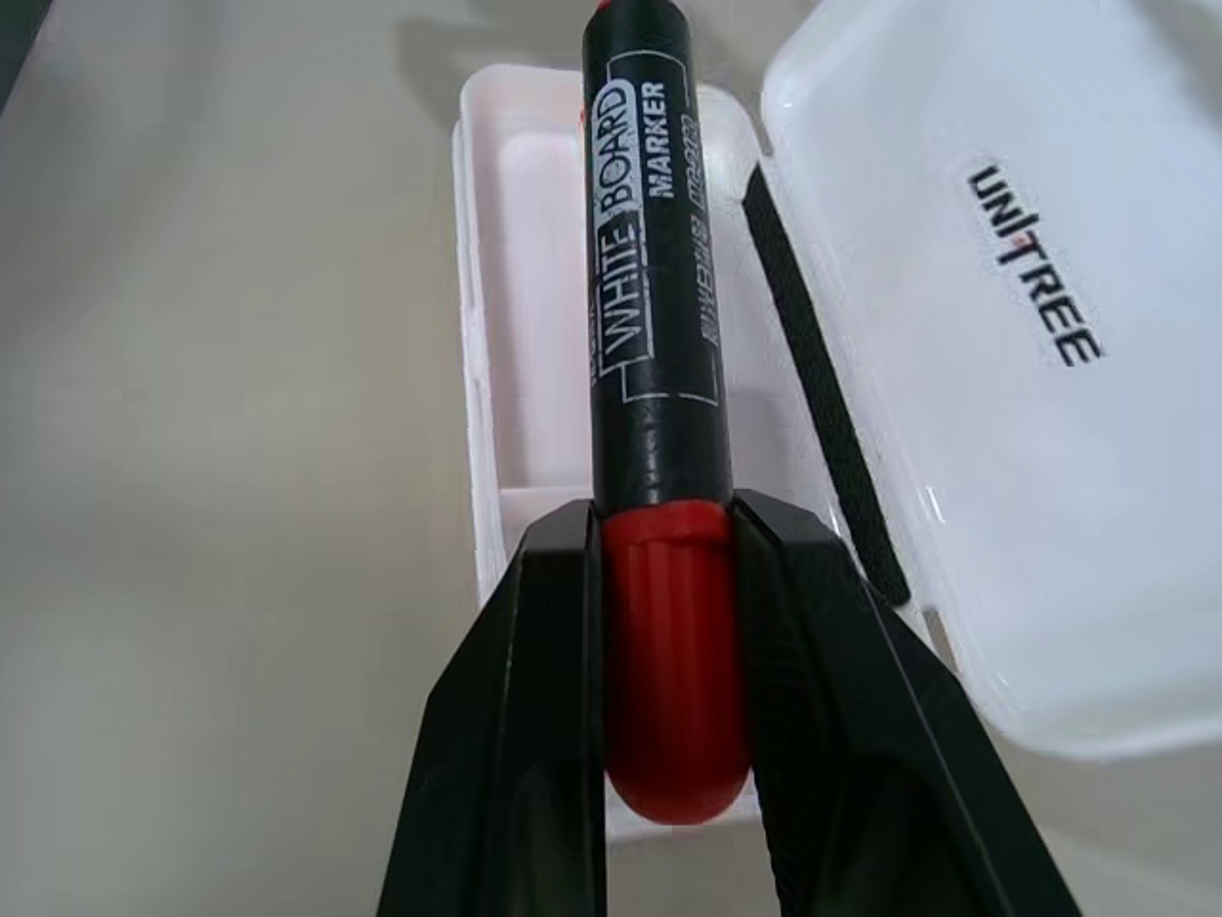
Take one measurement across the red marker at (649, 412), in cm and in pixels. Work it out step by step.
Real span ≈ 1.7 cm
Edges: (592, 416), (724, 407)
Span in the image = √((724 - 592)² + (416 - 407)²) = 132 px
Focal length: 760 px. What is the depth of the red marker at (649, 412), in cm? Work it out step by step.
Distance = focal length × real span / span in the image = 760 × 1.7 / 132 = 9.8 cm
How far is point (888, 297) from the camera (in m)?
0.173
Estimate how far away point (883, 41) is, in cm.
18.5
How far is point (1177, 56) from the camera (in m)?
0.128
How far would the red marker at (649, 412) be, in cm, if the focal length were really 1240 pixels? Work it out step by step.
Distance = focal length × real span / span in the image = 1240 × 1.7 / 132 = 16.0 cm
